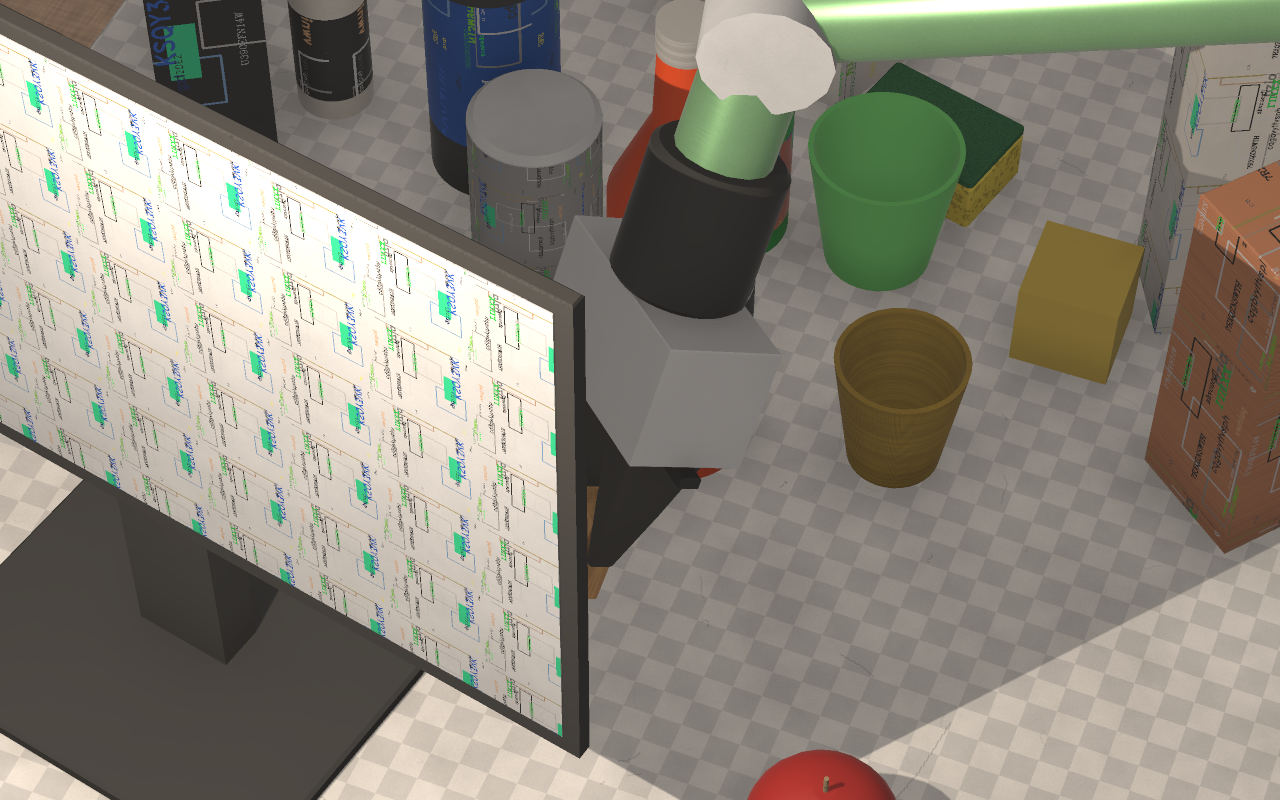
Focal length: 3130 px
| the point at (602,5) depth from viewpoint | 1.90 m |
| lens-to-can seen at (533,164) distance | 1.67 m |
| range to the point at (192,503) | 1.46 m |
| closer one (the cube seen at (1076,302), the point at (94,27)) | the cube seen at (1076,302) |
| the cup seen at (884,167) camera depth | 1.77 m |
